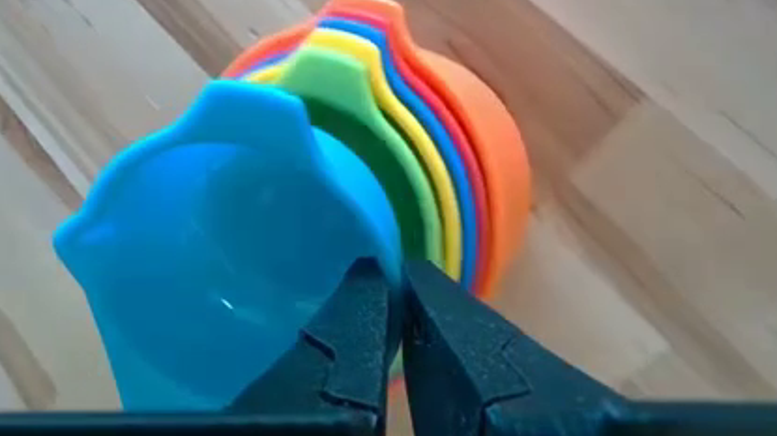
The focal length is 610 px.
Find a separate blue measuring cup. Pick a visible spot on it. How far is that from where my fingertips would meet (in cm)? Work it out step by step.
Where the fingertips would meet: pixel (396, 282), depth ≈ 10.9 cm
Separate blue measuring cup: pixel (223, 225), depth ≈ 11.6 cm
Forward = object depth - fingertip depth = 11.6 - 10.9 = 0.7 cm
Right of the fingertips ≈ -3.2 cm
Down from the fingertips ≈ -1.0 cm
Straight-line distance = √(forward² + right² + down²) = √(0.7² + (-3.2)² + (-1.0)²) = 3.4 cm
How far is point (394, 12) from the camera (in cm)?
12.7
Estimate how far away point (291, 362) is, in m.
0.067
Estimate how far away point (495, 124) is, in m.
0.147
